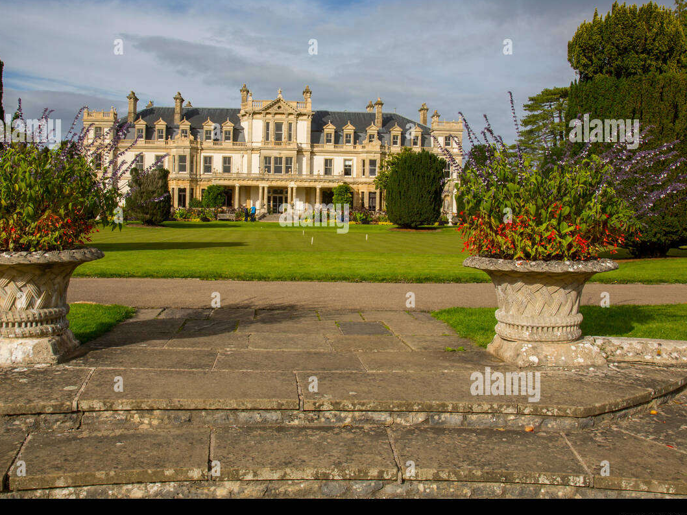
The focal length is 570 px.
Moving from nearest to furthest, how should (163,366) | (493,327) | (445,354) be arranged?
(163,366) < (445,354) < (493,327)

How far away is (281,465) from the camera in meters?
3.22

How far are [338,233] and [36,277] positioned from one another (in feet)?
88.9

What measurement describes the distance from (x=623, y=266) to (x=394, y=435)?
48.5 ft

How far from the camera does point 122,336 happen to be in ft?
19.5

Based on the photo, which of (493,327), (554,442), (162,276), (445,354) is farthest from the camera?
(162,276)

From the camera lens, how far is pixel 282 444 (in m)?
3.51

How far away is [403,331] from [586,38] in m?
16.0

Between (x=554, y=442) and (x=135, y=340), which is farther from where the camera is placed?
(x=135, y=340)

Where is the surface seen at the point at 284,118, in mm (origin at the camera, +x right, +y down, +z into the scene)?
(-6272, -14741, 59979)

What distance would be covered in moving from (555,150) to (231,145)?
176ft

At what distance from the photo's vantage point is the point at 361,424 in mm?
3887

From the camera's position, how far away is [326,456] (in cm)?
335

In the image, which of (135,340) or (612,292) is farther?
(612,292)

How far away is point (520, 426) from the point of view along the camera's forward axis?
13.0 ft

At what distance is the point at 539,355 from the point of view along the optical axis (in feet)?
16.7

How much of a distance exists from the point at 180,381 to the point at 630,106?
17290mm

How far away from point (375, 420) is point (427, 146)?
6091 centimetres

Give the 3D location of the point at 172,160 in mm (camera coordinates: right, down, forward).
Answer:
(-17965, -10170, 58862)

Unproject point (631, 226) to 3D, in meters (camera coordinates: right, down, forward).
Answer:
(2.64, -0.29, 5.38)

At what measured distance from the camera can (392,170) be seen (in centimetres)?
4044

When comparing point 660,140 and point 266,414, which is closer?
point 266,414

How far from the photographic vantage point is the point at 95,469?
309cm
